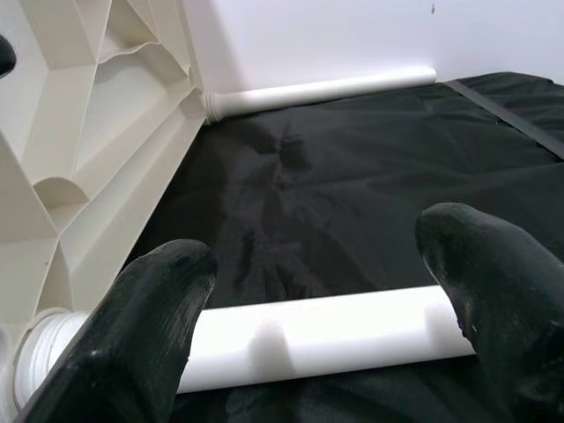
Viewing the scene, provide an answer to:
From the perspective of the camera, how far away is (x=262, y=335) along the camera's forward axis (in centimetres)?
16.8

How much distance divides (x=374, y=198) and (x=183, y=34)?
363 millimetres

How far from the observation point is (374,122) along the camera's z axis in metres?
0.444

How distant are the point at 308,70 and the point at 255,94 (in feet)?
0.315

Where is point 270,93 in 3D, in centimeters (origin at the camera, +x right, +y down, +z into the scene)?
(-1.7, -18.0, 57.2)

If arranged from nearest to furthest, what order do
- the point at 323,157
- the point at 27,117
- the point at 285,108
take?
the point at 27,117, the point at 323,157, the point at 285,108

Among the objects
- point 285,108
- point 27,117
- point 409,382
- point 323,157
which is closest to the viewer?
point 409,382

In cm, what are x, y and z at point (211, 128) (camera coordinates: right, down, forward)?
(-10.6, -11.6, 53.5)

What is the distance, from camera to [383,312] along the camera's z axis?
170mm

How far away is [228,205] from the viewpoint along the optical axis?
33.2cm

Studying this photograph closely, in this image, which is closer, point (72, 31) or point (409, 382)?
point (409, 382)

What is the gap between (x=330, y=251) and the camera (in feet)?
0.858

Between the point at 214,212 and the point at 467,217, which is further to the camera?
the point at 214,212

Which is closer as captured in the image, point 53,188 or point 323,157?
point 53,188

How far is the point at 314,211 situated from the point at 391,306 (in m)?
0.141

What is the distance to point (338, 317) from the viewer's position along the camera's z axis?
0.171 m

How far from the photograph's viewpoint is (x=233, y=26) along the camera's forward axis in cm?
55.0

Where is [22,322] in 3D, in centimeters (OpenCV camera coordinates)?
(-10.7, 4.8, 14.5)

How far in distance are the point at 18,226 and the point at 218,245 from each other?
0.144 metres

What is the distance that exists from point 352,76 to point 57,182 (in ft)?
1.630

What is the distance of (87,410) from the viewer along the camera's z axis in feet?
0.178

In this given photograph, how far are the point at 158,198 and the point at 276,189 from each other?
0.109 meters

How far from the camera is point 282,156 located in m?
0.392
